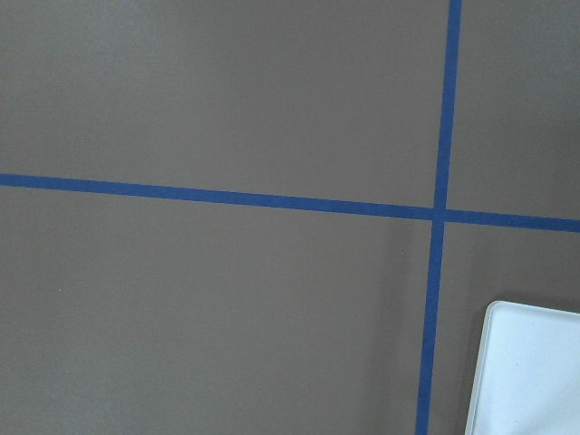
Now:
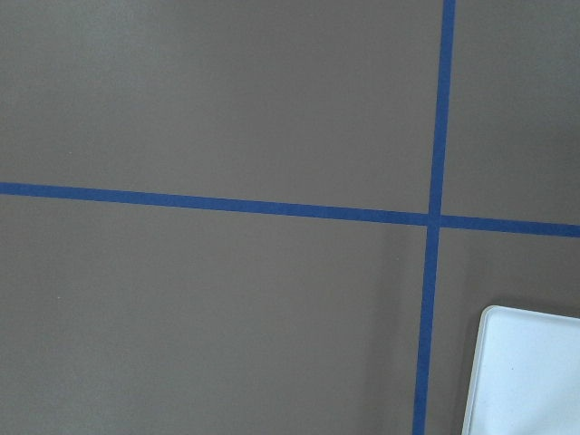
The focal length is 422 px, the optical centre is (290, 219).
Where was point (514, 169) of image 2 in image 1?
[520, 163]
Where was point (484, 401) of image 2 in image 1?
[488, 397]
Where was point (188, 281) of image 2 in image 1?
[191, 274]
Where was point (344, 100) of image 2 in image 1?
[349, 92]
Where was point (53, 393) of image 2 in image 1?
[53, 387]
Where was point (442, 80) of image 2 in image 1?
[448, 73]
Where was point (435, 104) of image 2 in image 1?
[441, 97]
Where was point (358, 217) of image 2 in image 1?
[362, 211]
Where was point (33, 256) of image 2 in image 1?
[34, 249]
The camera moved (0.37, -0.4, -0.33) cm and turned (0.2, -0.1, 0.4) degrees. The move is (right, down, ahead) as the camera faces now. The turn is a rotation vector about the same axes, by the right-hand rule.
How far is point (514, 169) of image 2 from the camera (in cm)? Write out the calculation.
Same point in image 1: (520, 163)
Lens distortion: small
Corrected for the turn = (520, 163) rotated by (-0.2, 0.1, -0.4) degrees = (520, 163)
Parallax in x = 520 − 514 = 6 px, too small to triangulate
Estimated depth ≈ 34.4 cm
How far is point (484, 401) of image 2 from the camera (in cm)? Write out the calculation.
Same point in image 1: (488, 397)
Lens distortion: small
Corrected for the turn = (488, 397) rotated by (-0.2, 0.1, -0.4) degrees = (490, 397)
Parallax in x = 490 − 484 = 6 px, too small to triangulate
Estimated depth ≈ 33.9 cm
